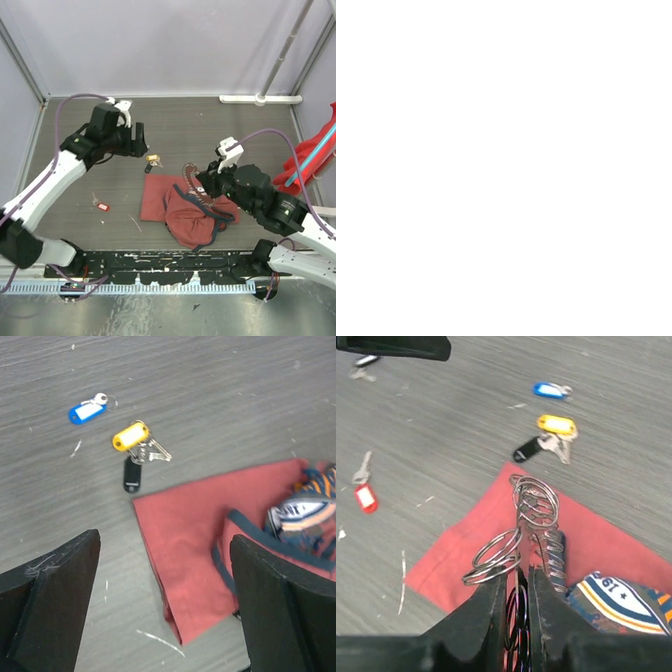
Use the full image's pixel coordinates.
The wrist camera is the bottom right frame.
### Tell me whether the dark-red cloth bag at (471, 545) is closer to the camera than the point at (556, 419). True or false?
True

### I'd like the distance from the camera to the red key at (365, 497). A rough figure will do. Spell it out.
Fifty-one centimetres

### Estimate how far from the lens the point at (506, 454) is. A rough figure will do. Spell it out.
Forty-nine centimetres

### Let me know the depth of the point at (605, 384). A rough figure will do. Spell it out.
Fifty centimetres

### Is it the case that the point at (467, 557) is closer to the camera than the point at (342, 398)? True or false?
True

